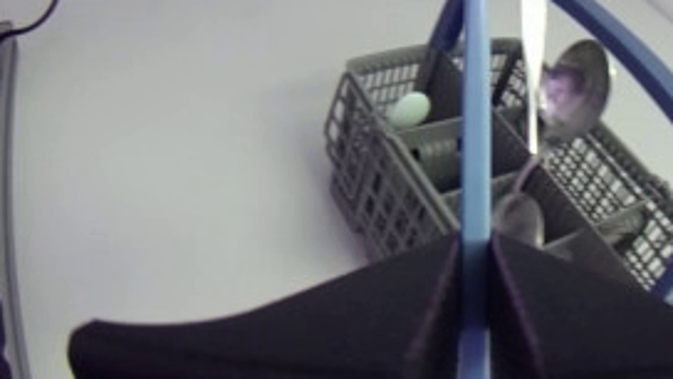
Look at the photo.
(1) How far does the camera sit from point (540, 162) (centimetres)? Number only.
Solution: 30.9
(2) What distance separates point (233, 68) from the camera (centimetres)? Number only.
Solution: 51.1
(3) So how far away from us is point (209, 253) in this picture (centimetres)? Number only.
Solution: 38.3
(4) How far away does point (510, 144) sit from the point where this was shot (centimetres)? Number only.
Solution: 32.8
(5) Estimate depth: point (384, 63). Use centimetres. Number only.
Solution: 35.8
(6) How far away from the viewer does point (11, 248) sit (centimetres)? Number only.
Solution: 34.4
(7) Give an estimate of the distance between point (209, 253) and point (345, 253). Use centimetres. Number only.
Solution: 9.6
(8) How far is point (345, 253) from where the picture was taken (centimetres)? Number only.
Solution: 40.0
